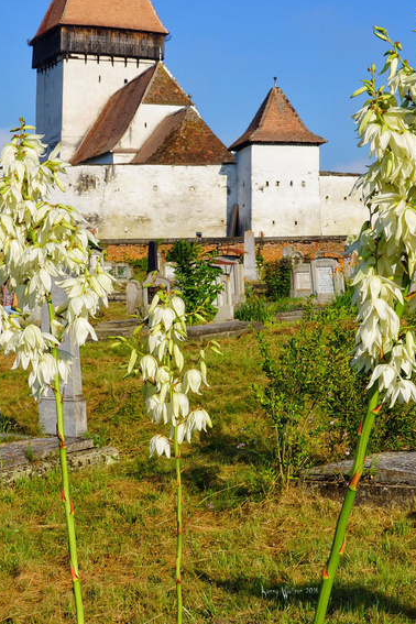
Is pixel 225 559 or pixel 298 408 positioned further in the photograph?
pixel 298 408

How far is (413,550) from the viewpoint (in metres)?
5.22

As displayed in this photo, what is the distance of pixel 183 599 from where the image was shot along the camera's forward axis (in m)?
4.59

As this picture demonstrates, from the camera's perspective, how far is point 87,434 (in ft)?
28.5

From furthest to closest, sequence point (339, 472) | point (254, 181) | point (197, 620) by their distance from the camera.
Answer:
point (254, 181) > point (339, 472) > point (197, 620)

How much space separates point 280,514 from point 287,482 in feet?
1.67

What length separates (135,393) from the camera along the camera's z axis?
33.5 feet

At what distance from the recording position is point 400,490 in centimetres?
608

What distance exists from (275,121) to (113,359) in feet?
97.8

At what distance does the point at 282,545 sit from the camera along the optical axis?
18.0 feet

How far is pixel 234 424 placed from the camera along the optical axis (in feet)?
28.4

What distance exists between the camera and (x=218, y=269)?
17.2 metres

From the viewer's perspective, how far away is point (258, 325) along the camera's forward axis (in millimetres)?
14332

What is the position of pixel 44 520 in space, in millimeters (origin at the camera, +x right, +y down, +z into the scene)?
(-1188, 1511, 6175)

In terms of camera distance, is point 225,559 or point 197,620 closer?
point 197,620

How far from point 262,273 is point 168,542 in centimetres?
2612

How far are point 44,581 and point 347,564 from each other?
5.88 feet

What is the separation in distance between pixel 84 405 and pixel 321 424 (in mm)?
2382

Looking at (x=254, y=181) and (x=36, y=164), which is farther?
(x=254, y=181)

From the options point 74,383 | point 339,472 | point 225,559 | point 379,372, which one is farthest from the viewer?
point 74,383

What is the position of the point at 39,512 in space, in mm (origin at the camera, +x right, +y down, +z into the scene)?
(-1265, 1498, 6360)

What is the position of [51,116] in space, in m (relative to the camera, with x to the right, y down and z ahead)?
(-8.28, -10.23, 46.77)

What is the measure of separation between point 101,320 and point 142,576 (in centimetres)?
1232
